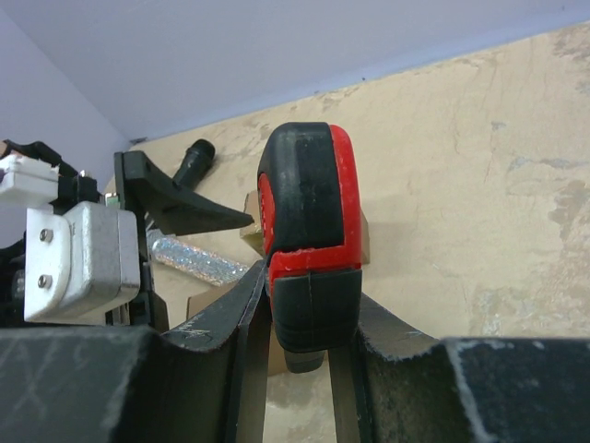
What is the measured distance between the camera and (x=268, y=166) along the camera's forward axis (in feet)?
0.234

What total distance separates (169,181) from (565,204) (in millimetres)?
373

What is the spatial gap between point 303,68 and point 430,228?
0.419m

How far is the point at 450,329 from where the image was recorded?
1.100ft

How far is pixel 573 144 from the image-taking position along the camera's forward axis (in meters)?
0.396

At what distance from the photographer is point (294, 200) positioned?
2.66 inches

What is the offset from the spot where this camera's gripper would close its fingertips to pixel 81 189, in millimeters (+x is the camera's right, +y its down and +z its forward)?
(-95, -34, 7)

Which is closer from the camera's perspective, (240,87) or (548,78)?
(548,78)

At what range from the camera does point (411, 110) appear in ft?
1.761

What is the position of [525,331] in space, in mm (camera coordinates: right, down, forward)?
(193, 90, 309)

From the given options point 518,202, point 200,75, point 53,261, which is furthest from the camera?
point 200,75

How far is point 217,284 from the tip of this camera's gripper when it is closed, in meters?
0.326

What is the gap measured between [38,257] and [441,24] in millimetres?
626

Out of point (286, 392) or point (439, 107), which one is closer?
point (286, 392)

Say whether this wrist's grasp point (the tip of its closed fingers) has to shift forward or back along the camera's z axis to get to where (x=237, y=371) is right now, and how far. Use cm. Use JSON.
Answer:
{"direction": "back", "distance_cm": 8.0}

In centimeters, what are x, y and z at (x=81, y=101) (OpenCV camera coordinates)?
(-49.8, -28.2, 80.9)

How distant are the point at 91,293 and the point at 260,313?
8.6cm

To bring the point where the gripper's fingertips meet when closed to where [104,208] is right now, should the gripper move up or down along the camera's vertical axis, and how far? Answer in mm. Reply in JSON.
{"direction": "up", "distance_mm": 26}

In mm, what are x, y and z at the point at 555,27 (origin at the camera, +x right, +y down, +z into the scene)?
(370, -292, 524)

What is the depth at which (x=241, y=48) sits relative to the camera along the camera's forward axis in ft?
2.154

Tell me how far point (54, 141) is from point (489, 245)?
0.827 metres

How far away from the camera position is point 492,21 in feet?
1.801

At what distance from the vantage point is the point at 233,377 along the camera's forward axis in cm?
6.6

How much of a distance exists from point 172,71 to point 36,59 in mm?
282

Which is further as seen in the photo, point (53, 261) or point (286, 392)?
point (286, 392)

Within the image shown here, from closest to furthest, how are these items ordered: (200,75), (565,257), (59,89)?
(565,257) → (200,75) → (59,89)

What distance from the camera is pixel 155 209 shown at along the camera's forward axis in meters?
0.261
